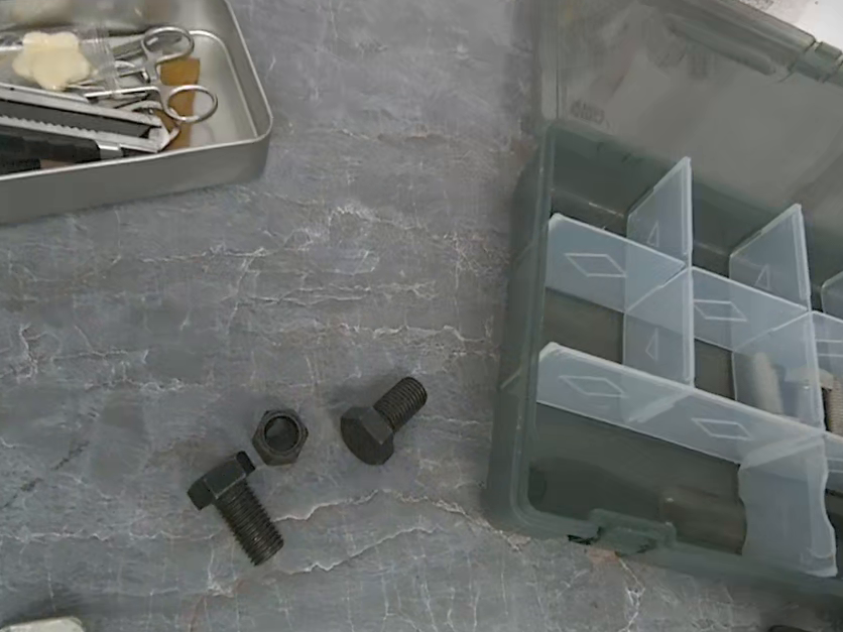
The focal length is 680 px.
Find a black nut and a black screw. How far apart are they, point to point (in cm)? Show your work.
Black nut: at (277, 432), depth ~ 29.1 cm
Black screw: at (371, 424), depth ~ 28.7 cm
Difference in the image plane ~ 4.1 cm
Depth difference = 29.1 - 28.7 = 0.4 cm
Straight-line distance = sqrt(difference in the image plane**2 + depth difference**2) = sqrt(4.1**2 + 0.4**2) = 4.1 cm
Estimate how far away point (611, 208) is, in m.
0.394
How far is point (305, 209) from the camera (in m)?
0.340
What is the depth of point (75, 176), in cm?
28.2
